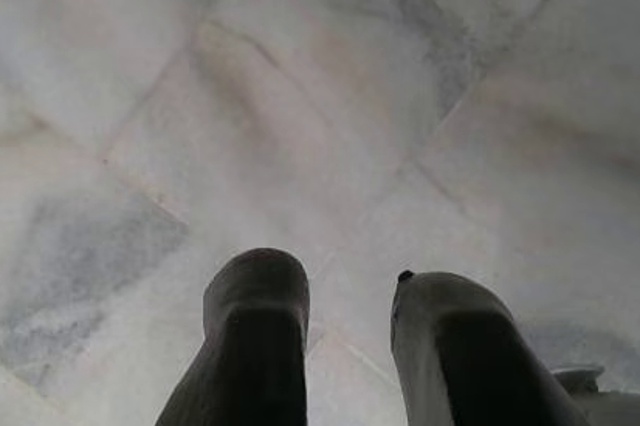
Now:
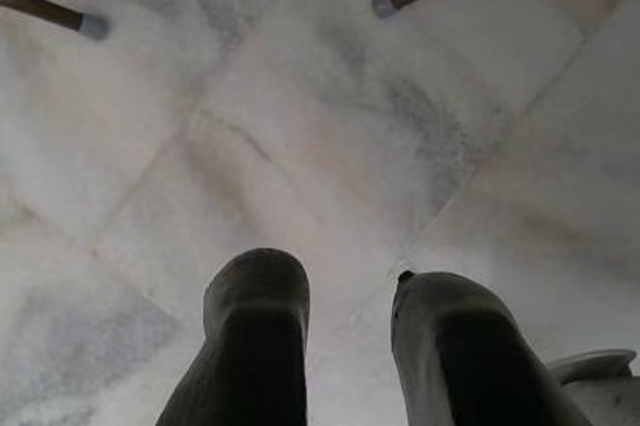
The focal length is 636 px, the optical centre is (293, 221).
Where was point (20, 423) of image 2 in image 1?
[31, 330]
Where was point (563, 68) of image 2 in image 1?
out of view
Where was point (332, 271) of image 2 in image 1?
[340, 174]
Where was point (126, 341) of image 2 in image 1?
[136, 247]
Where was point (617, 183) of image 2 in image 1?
[624, 83]
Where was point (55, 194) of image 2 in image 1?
[66, 104]
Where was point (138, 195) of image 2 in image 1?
[149, 104]
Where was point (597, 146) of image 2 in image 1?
[604, 47]
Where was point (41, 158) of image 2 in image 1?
[53, 70]
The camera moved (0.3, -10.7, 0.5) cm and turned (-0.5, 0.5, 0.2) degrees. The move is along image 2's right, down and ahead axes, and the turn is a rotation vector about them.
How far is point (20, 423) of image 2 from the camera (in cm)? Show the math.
Match in image 1: (31, 330)
Lens distortion: small
With the camera's turn undone = (31, 330) rotated by (0.5, -0.5, -0.2) degrees = (25, 326)
Disparity in y = 326 - 423 = -97 px
Pixels from centre = 326 - 221 = 105 px
Depth = (focal length * move down - pixels from centre * move ahead) / disparity = (636 * (-10.7) - 105 * 0.5) / (-97) = (-6805.2 - 52.5) / (-97) = -6857.7 / (-97) = 70.7 cm
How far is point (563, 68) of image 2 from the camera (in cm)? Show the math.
Match in image 1: out of view, so can't triangulate
Depth ~ 64.9 cm
